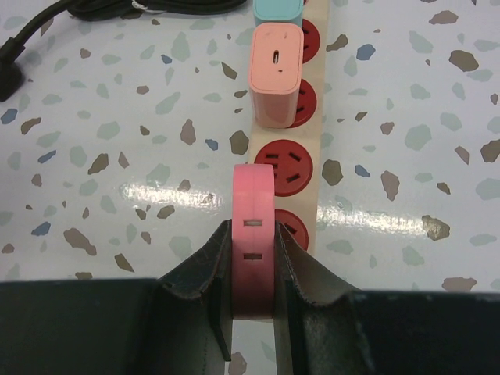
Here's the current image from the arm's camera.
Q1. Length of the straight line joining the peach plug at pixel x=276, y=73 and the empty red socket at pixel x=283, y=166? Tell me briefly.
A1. Approximately 5.7 cm.

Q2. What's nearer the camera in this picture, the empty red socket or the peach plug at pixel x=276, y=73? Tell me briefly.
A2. The peach plug, by the look of it.

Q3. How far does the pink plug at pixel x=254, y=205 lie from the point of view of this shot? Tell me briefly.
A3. Looks like 11.8 cm.

